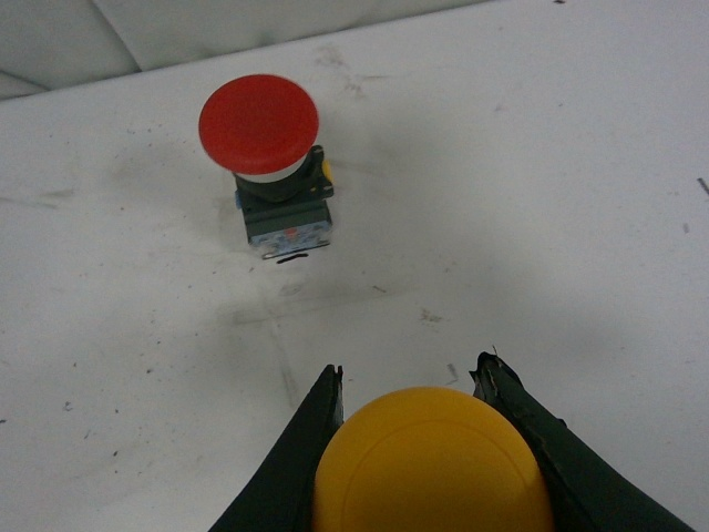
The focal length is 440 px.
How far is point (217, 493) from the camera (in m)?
0.166
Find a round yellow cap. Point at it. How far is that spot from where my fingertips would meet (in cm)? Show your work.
Where the fingertips would meet: pixel (389, 370), depth ≈ 10.0 cm
Round yellow cap: pixel (427, 460), depth ≈ 6.5 cm
Forward = object depth − fingertip depth = 6.5 − 10.0 = -3.5 cm
Right of the fingertips ≈ 0.3 cm
Down from the fingertips ≈ 0.5 cm
Distance = √(forward² + right² + down²) = √((-3.5)² + 0.3² + 0.5²) = 3.5 cm
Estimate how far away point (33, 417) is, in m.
0.176
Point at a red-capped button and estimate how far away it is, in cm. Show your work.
Pixel: (259, 119)
Edges: (199, 134), (317, 114)
Size in the image = √((317 − 199)² + (134 − 114)²) = 120 px
Real size ≈ 3.7 cm
Depth = focal length × real size / size in the image = 440 × 3.7 / 120 = 13.6 cm
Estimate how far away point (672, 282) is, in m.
0.198
